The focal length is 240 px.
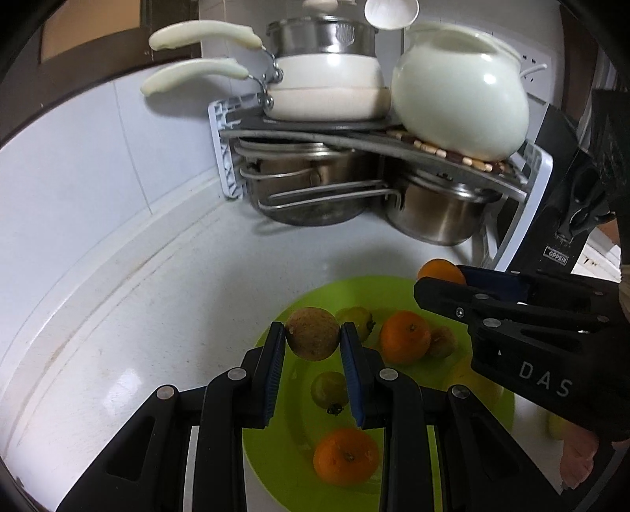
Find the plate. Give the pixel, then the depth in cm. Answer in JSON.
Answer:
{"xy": [299, 381], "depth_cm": 16.8}

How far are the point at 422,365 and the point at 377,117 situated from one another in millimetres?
267

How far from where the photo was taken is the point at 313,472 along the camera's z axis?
0.376 feet

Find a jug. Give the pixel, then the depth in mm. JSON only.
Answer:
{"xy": [461, 99], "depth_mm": 134}

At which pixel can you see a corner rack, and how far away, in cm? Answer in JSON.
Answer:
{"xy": [354, 134], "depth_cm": 22.1}

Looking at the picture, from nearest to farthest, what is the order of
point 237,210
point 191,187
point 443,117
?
1. point 443,117
2. point 191,187
3. point 237,210

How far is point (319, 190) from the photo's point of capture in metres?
0.25

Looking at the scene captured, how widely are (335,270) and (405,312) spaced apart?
10.5cm

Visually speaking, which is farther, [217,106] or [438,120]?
[217,106]

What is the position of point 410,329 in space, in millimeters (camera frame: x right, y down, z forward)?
(72, 46, 163)

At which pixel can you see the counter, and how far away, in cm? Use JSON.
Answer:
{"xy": [138, 315], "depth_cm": 21.7}

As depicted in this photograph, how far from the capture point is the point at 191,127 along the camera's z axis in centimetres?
27.2

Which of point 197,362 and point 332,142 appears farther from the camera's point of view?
point 332,142

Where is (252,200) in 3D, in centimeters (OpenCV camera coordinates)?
(-9.2, -10.2, 35.1)

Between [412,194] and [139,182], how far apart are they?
34.5cm

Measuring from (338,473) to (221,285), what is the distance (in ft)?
0.69

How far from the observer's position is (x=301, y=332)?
0.11 meters

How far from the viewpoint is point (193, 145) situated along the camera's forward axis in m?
0.29

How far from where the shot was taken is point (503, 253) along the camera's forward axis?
19.2cm

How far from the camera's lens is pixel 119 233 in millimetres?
238

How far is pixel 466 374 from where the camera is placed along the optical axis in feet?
0.41
